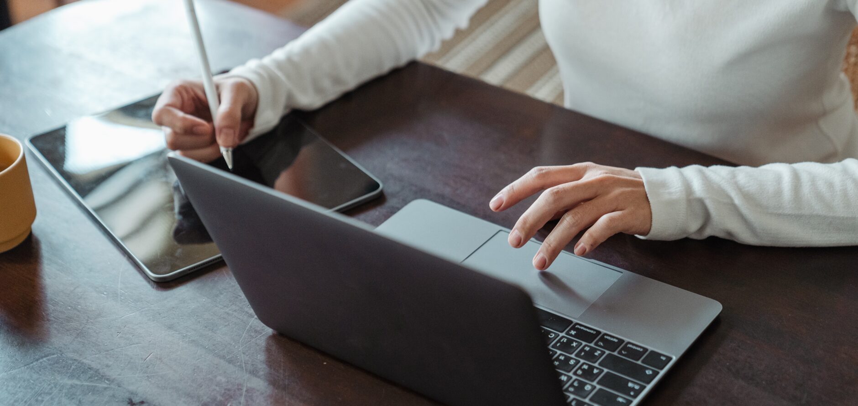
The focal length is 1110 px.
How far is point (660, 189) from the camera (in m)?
0.834
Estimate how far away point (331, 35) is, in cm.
108.8
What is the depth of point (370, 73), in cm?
109.4
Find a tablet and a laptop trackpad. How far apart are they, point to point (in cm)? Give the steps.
Tablet: pixel (156, 196), depth ≈ 91.1 cm
Laptop trackpad: pixel (544, 284), depth ≈ 79.0 cm
Gap in the image plane ≈ 31.3 cm
Depth gap = 91.1 − 79.0 = 12.1 cm
Straight-line distance = √(gap in the image plane² + depth gap²) = √(31.3² + 12.1²) = 33.6 cm
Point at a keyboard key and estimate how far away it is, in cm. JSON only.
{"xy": [628, 368], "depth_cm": 71.3}
